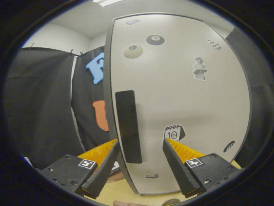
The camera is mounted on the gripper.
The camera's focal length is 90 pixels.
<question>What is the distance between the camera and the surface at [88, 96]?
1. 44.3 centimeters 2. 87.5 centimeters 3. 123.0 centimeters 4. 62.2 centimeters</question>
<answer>4. 62.2 centimeters</answer>
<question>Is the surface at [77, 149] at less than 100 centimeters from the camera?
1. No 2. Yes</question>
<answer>2. Yes</answer>
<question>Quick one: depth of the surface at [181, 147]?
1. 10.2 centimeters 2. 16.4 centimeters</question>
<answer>1. 10.2 centimeters</answer>
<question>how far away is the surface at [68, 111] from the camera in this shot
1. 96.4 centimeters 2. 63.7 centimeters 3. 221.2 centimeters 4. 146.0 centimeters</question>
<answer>2. 63.7 centimeters</answer>
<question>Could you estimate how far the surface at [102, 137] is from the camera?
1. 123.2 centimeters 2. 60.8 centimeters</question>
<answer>2. 60.8 centimeters</answer>
